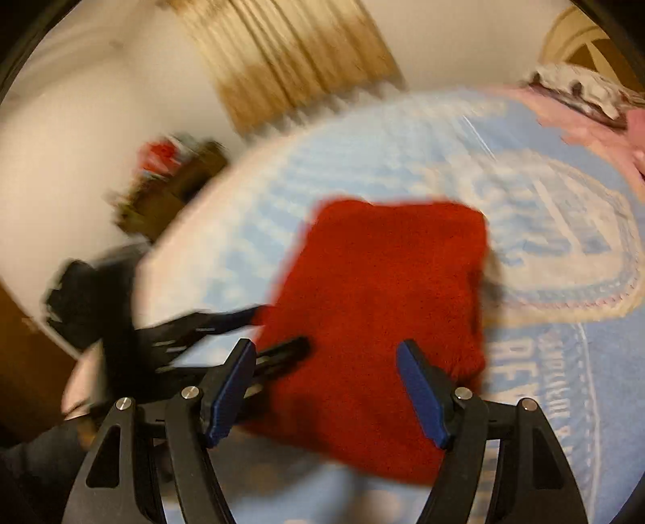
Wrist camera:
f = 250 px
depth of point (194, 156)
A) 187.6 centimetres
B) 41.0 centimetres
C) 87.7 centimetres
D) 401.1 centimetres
A
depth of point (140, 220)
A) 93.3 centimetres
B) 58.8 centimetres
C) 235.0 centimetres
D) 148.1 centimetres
D
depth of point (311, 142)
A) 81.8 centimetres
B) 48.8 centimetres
A
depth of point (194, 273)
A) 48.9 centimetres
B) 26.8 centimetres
A
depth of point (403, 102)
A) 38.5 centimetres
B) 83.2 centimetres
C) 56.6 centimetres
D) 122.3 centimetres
B
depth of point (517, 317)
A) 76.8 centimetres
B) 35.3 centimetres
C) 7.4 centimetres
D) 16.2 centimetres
D
